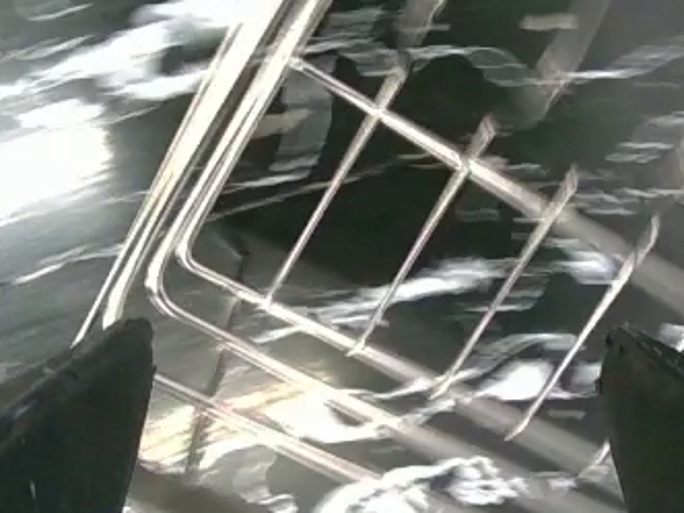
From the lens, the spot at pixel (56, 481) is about 11.3 cm away.
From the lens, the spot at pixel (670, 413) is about 11.0 cm away.
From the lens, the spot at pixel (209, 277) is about 25.3 cm away.
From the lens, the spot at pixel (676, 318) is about 28.3 cm away.
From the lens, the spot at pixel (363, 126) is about 24.5 cm away.
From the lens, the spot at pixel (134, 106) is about 23.3 cm away.
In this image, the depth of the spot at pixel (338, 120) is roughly 24.3 cm.
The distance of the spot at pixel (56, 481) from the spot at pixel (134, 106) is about 14.3 cm.
